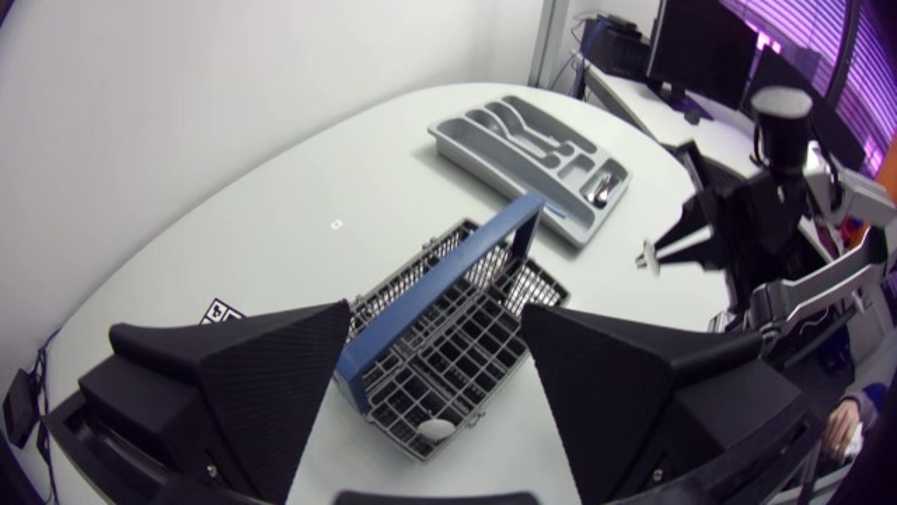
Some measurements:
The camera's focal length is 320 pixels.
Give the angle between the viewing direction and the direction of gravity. 36 deg
